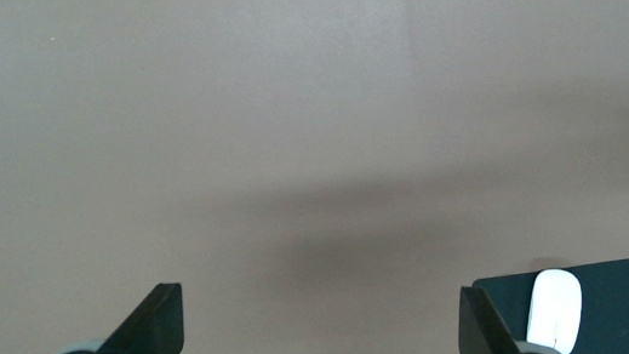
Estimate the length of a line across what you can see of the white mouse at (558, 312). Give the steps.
Physical size ~ 5.7 cm
Edge pixels: (530, 308), (579, 315)
Size in pixels = sqrt((579 - 530)**2 + (315 - 308)**2) = 49 px
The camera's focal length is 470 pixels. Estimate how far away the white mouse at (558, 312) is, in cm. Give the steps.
Depth = focal length * physical size / size in pixels = 470 * 5.7 / 49 = 54.7 cm
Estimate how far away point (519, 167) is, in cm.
55.5
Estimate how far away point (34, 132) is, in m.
0.56
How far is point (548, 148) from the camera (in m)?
0.55
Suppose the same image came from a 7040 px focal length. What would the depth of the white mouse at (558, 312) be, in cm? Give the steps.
Depth = focal length * physical size / size in pixels = 7040 * 5.7 / 49 = 818.9 cm
